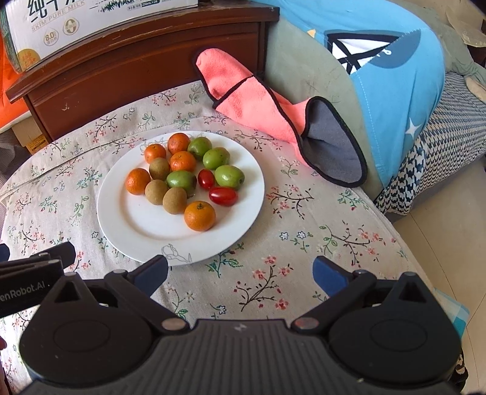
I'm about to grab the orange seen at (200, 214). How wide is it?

3.2 centimetres

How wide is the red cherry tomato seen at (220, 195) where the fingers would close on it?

2.0 centimetres

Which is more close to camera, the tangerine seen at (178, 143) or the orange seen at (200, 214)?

the orange

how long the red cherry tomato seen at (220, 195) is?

3.2 centimetres

